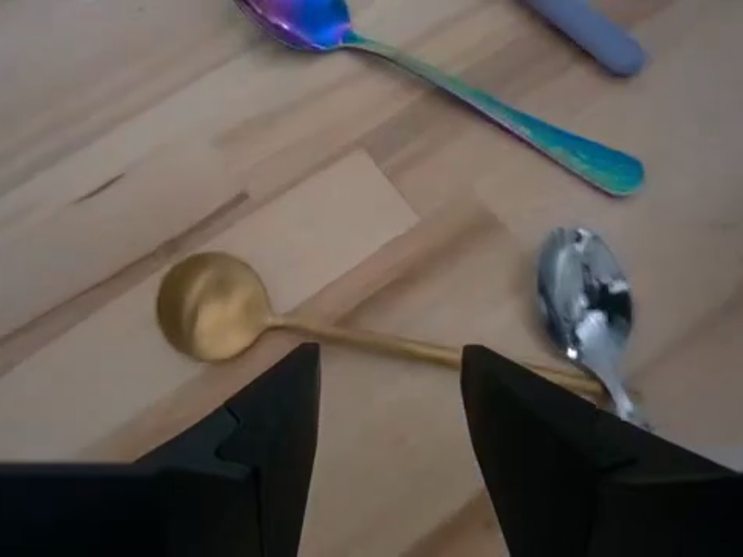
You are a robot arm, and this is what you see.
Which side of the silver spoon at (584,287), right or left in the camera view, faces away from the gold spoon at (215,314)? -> right
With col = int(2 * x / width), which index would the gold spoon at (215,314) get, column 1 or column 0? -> column 0
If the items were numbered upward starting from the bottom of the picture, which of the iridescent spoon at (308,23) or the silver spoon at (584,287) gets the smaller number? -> the silver spoon
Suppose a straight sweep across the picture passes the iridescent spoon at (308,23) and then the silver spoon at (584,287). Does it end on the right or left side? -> right
